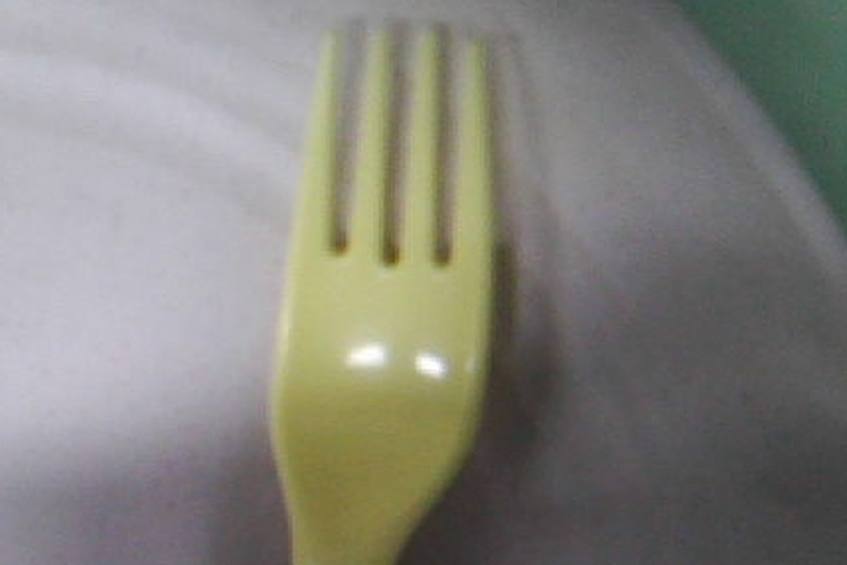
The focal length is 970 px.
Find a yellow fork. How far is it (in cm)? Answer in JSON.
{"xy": [385, 317], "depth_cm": 10.6}
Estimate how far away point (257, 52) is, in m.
0.11
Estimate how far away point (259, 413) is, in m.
0.12
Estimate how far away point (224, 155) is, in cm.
11.4
